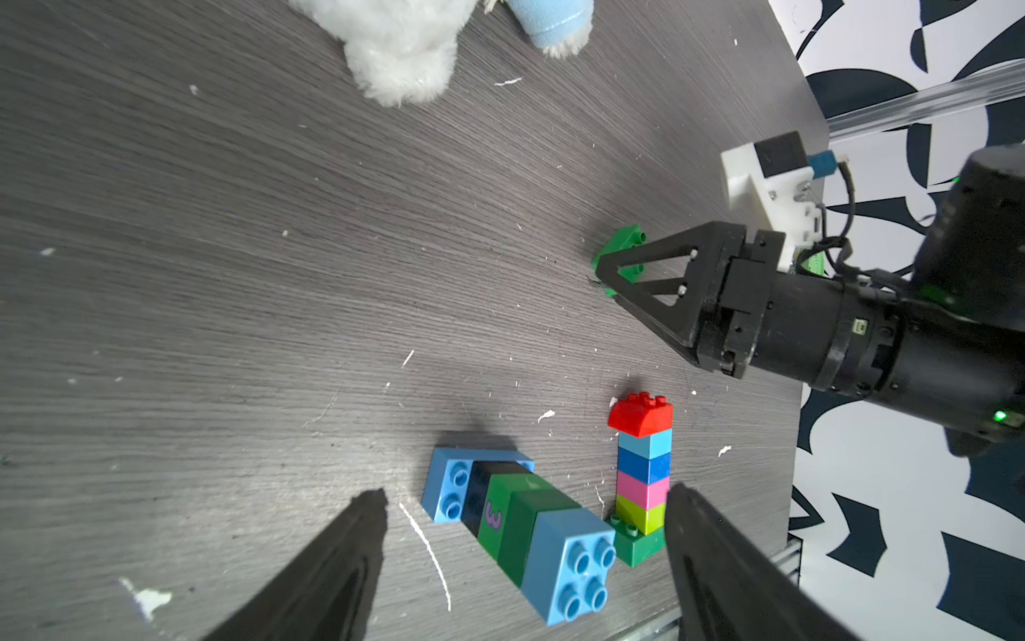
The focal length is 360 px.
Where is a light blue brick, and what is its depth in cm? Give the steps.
Location: (653, 446)
Endpoints: (620, 447), (671, 443)
Span in the image = √((671 − 620)² + (447 − 443)²) = 51 px
Actual span ≈ 4.2 cm
Distance = focal length × actual span / span in the image = 360 × 4.2 / 51 = 29.6 cm
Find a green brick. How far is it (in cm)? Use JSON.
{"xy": [528, 503], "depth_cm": 16.6}
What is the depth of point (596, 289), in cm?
28.7
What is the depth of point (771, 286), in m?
0.18
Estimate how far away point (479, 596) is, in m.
0.23
